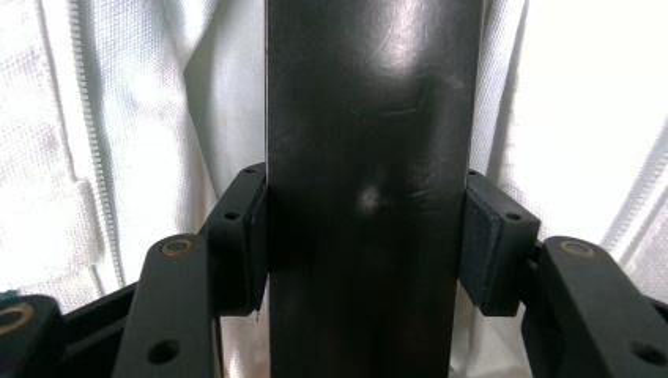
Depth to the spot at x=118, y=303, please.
6.7 cm
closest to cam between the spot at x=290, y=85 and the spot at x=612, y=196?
the spot at x=290, y=85
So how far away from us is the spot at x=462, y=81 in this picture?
7.8 cm
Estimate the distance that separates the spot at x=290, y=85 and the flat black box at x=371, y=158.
2.5 cm
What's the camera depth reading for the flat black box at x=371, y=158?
7.9 cm
